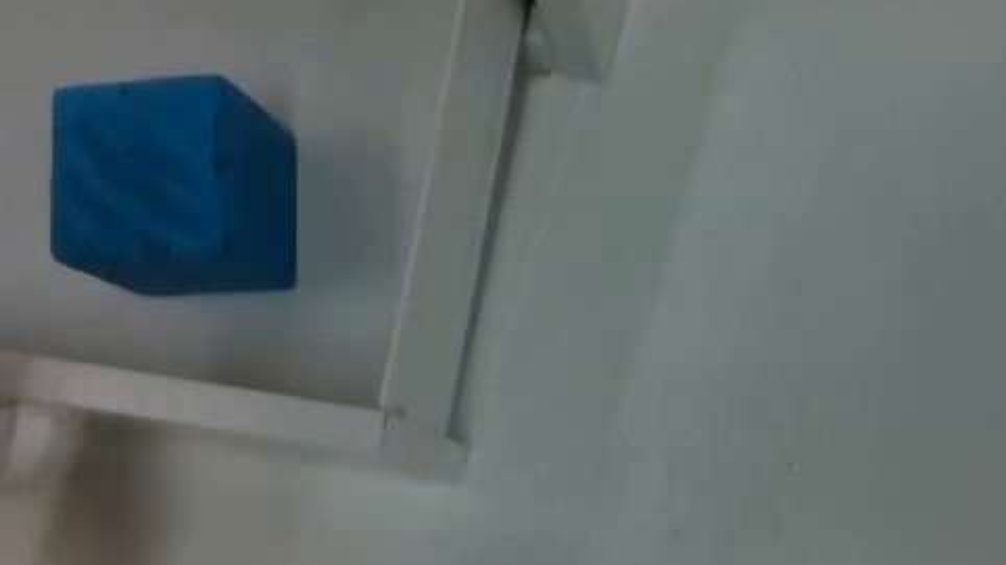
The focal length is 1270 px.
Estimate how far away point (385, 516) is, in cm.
39.0
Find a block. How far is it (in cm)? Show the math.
Pixel: (170, 186)
Edges: (51, 185), (295, 185)
Apparent size = 295 - 51 = 244 px
Real size ≈ 6.8 cm
Depth = focal length * real size / apparent size = 1270 * 6.8 / 244 = 35.4 cm
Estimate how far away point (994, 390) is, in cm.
38.1
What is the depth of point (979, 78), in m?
0.407
